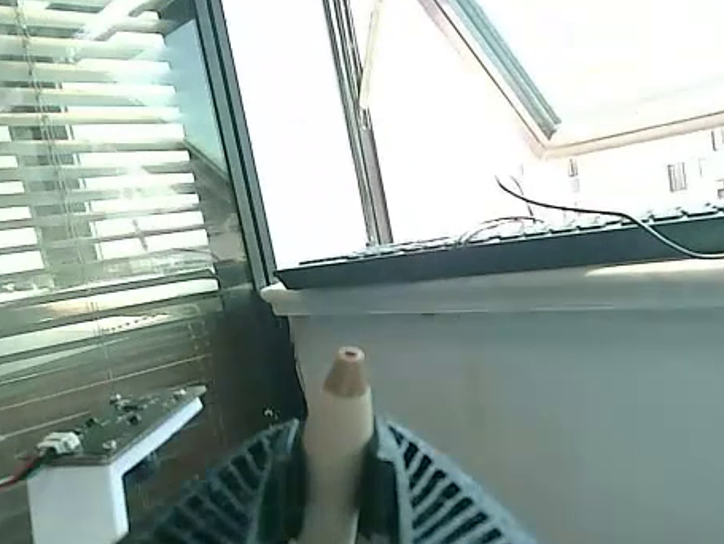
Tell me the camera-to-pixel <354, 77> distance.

Approx. 89.9 centimetres.

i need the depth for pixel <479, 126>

Approx. 103.8 centimetres.

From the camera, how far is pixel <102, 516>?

Approx. 18.1 centimetres.

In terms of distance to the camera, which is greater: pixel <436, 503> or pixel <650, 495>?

Pixel <650, 495>.

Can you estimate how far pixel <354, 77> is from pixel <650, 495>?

Approx. 60.2 centimetres.

